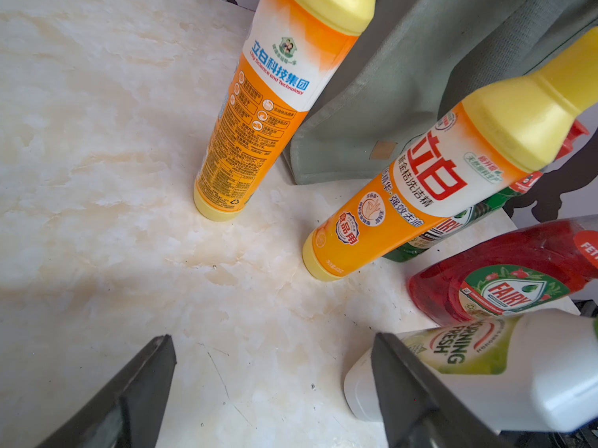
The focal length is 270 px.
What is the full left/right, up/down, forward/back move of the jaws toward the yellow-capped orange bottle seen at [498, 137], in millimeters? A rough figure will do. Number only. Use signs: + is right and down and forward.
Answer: 116, -54, 72
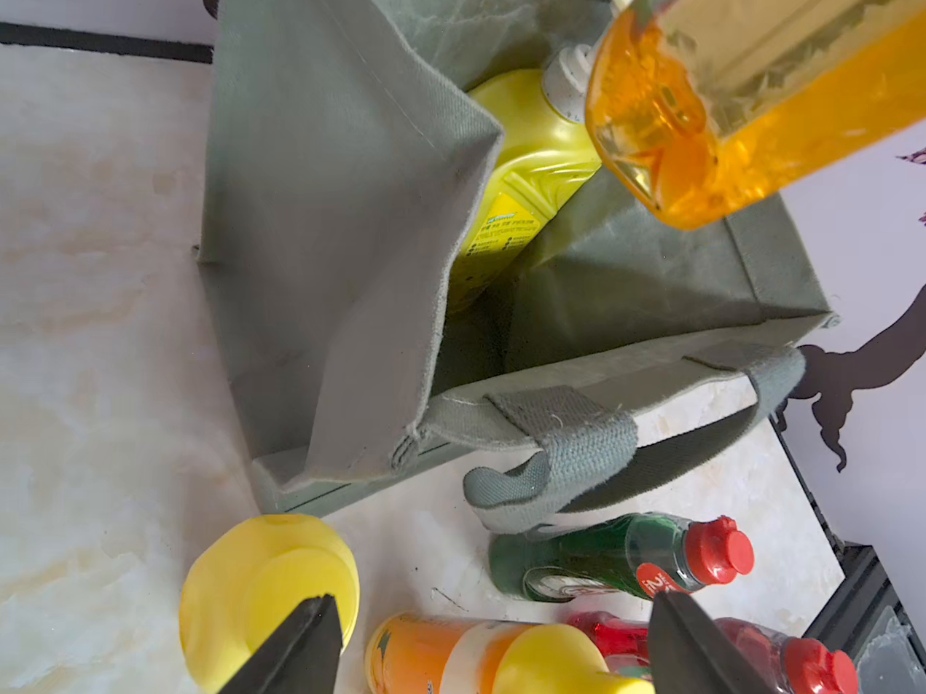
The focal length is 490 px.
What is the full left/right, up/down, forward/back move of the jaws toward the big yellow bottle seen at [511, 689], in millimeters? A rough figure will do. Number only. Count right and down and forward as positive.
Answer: 8, 108, 51
